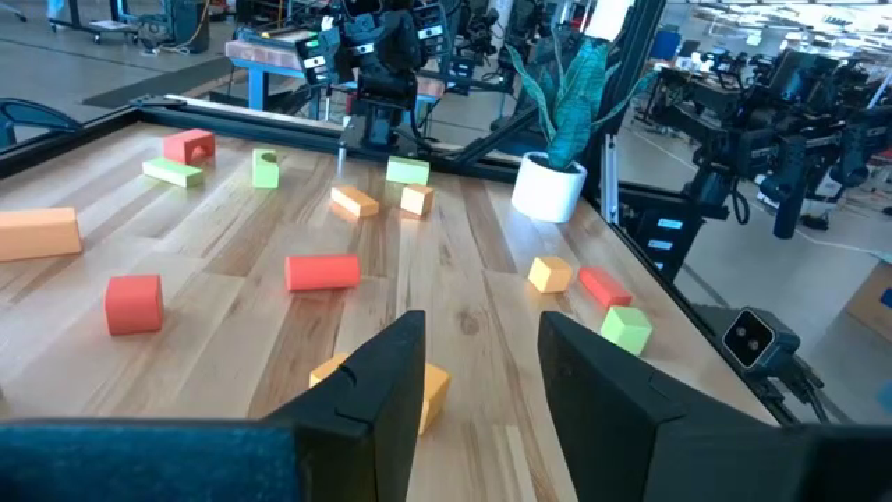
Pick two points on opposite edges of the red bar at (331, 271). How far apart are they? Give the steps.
Actual span ≈ 6.3 cm
Endpoints: (285, 274), (359, 270)
Span in the image = √((359 − 285)² + (274 − 270)²) = 74 px
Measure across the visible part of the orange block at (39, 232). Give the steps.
Actual span ≈ 3.7 cm
Endpoints: (37, 209), (41, 255)
Span in the image = √((41 − 37)² + (255 − 209)²) = 46 px
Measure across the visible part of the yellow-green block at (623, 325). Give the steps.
Actual span ≈ 3.9 cm
Endpoints: (607, 317), (648, 338)
Span in the image = √((648 − 607)² + (338 − 317)²) = 46 px
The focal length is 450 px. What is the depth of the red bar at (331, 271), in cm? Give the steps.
Depth = focal length × actual span / span in the image = 450 × 6.3 / 74 = 38.3 cm
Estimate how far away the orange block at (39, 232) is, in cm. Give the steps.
Depth = focal length × actual span / span in the image = 450 × 3.7 / 46 = 36.2 cm
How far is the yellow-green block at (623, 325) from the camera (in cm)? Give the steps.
Depth = focal length × actual span / span in the image = 450 × 3.9 / 46 = 38.2 cm
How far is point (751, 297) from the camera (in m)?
2.669
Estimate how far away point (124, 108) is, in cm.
67.1
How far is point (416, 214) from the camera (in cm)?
59.0
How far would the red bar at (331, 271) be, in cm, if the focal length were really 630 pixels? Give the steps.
Depth = focal length × actual span / span in the image = 630 × 6.3 / 74 = 53.6 cm
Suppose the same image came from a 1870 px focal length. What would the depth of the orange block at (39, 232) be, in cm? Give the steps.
Depth = focal length × actual span / span in the image = 1870 × 3.7 / 46 = 150.4 cm
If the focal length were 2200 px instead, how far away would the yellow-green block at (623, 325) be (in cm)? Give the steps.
Depth = focal length × actual span / span in the image = 2200 × 3.9 / 46 = 186.5 cm
